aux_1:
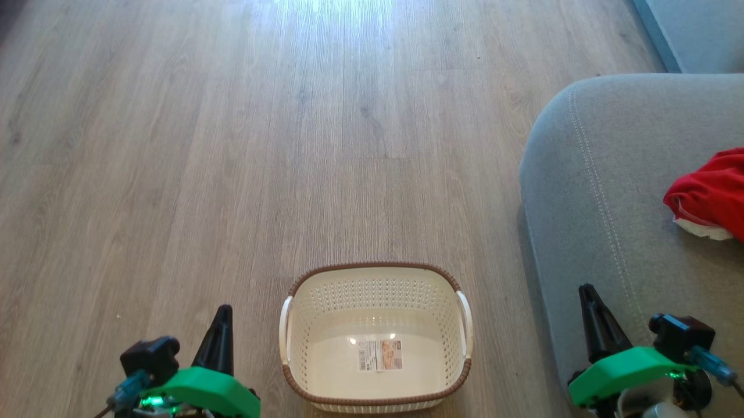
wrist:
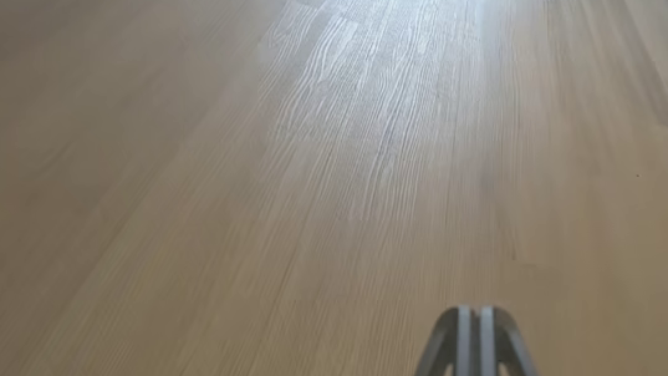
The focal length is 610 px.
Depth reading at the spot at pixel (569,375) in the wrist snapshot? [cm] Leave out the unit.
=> 67.1
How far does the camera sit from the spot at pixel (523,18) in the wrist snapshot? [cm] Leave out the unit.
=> 154.5
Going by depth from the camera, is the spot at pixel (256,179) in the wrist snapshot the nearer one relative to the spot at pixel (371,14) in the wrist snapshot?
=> Yep
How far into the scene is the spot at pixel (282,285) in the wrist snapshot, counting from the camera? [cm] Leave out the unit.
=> 72.5
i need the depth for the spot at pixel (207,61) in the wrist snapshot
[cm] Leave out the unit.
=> 107.7
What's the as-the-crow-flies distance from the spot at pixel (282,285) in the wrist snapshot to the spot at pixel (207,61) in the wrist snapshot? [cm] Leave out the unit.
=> 48.9
